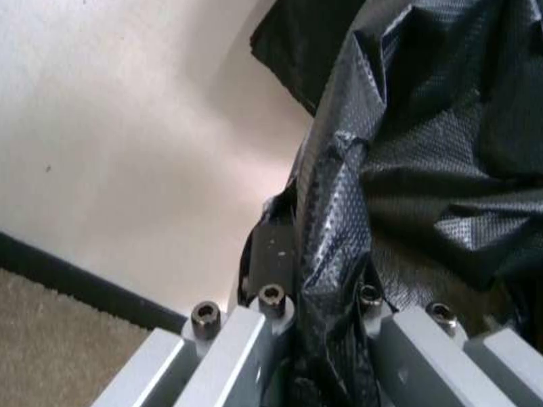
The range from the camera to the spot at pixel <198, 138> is 13.7 in.
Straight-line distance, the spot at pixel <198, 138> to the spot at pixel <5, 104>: 7.3 in.
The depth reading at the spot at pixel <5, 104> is 12.5 in.
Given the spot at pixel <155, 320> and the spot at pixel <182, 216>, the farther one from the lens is the spot at pixel <155, 320>.
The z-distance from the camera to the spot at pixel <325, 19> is 9.4 in.
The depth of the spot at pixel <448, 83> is 5.8 in.
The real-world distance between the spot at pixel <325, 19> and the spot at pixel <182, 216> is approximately 10.0 in.
